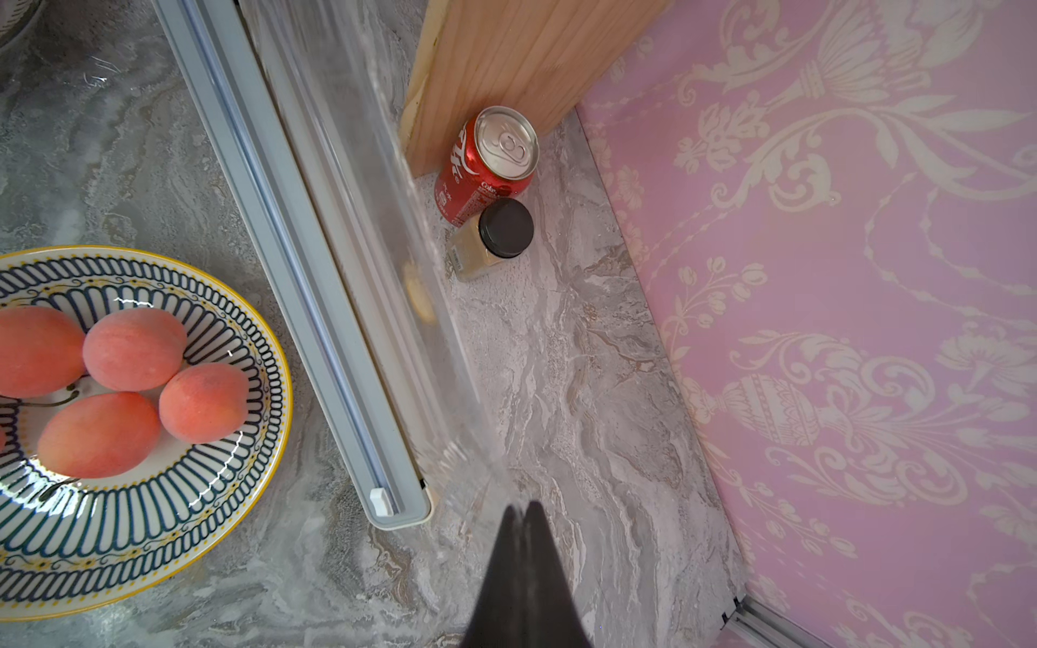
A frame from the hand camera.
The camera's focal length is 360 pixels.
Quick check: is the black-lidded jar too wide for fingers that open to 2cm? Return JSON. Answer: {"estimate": true}
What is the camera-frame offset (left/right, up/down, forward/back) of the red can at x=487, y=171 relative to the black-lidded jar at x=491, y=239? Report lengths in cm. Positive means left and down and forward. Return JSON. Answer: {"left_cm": 0.3, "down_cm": -4.7, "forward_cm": -0.2}
